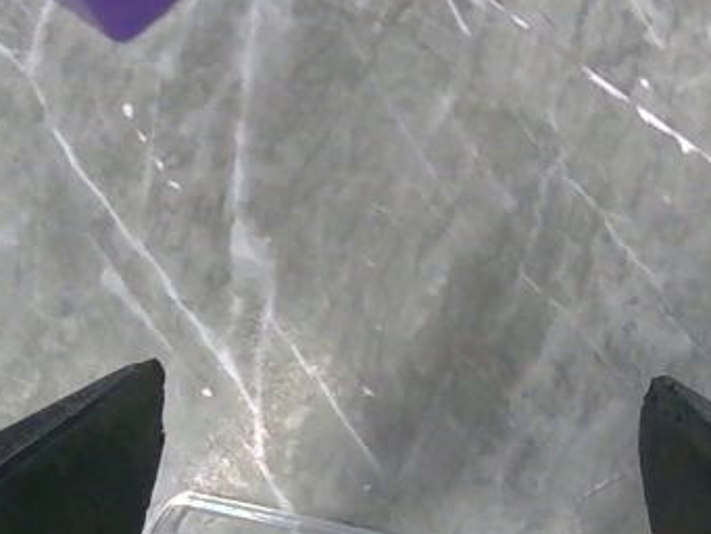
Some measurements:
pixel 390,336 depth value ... 28 cm.
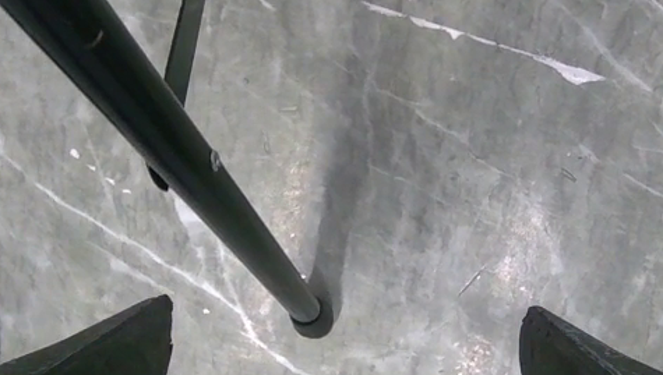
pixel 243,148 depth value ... 28 cm.
